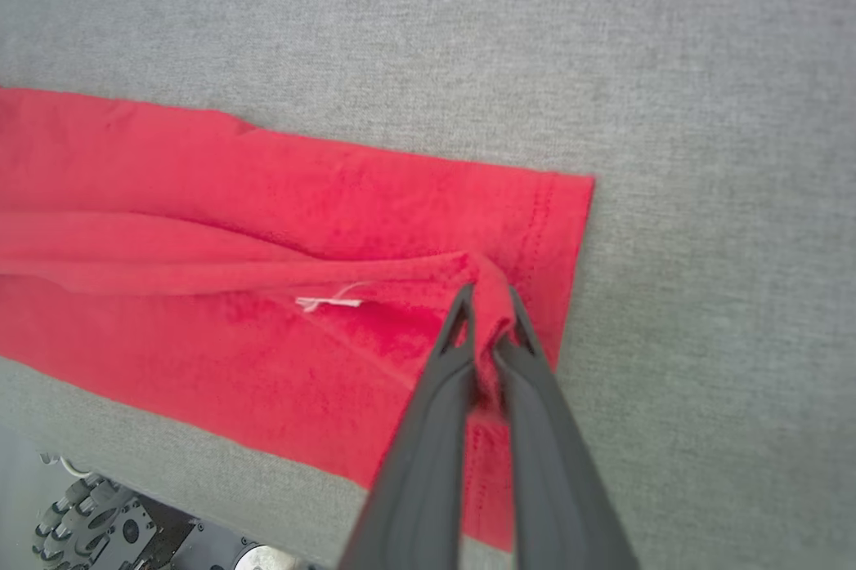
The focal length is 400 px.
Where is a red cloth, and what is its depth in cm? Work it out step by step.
Position in the image: (159, 217)
Edges: (221, 435), (275, 132)
Size in pixels = √((275 - 221)² + (435 - 132)²) = 308 px
Real size ≈ 13.4 cm
Distance from the camera = focal length · real size / size in pixels = 400 · 13.4 / 308 = 17.4 cm
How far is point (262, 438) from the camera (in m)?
0.169
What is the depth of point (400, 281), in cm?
14.4
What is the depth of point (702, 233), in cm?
13.1
